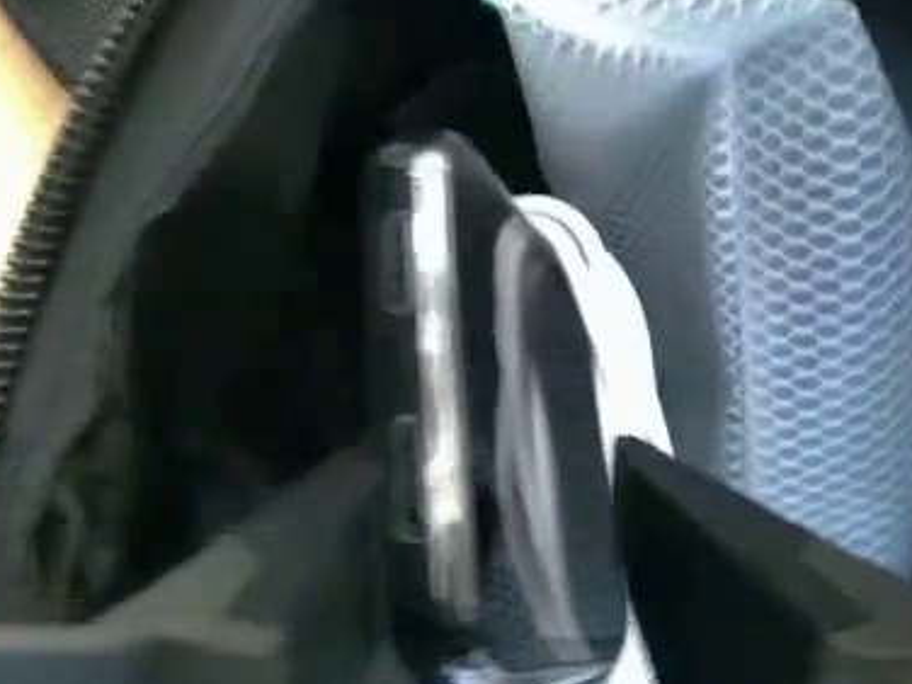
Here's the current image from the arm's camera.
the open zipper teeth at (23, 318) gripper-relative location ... left: 5.7 centimetres; up: 2.6 centimetres; back: 1.0 centimetres
